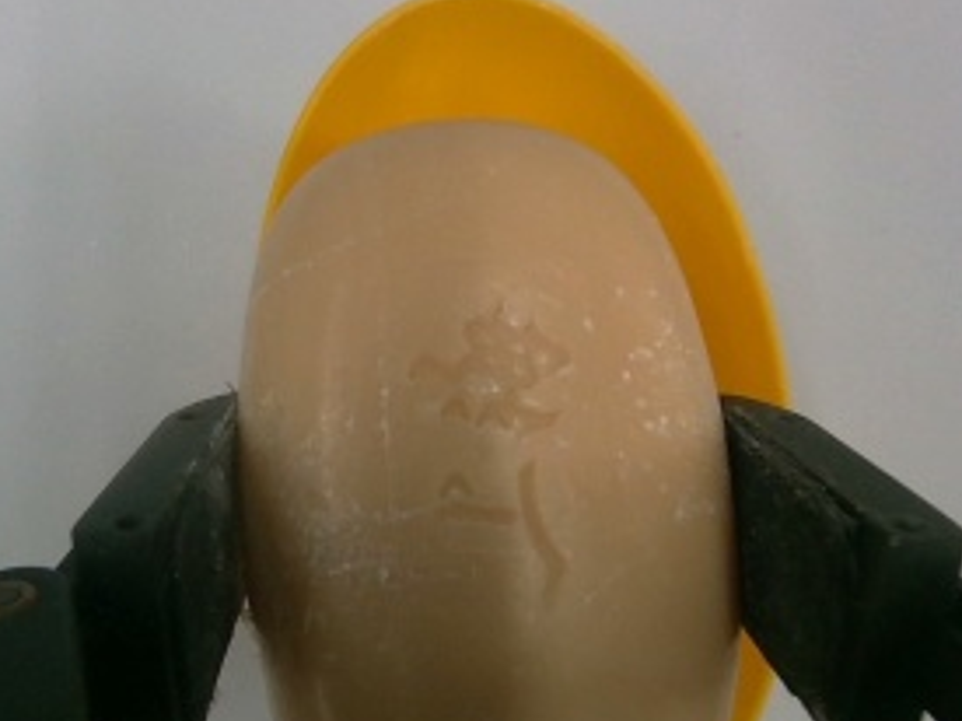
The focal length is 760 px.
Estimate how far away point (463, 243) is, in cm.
8.2
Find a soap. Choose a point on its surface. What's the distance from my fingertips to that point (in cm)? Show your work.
Where the fingertips would meet: pixel (478, 453), depth ≈ 11.2 cm
Soap: pixel (484, 467), depth ≈ 7.7 cm
Ahead = object depth − fingertip depth = 7.7 − 11.2 = -3.5 cm
Right of the fingertips ≈ -0.2 cm
Down from the fingertips ≈ -0.1 cm
Distance = √(ahead² + right² + down²) = √((-3.5)² + (-0.2)² + (-0.1)²) = 3.5 cm
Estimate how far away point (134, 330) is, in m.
0.162
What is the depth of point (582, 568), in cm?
7.7
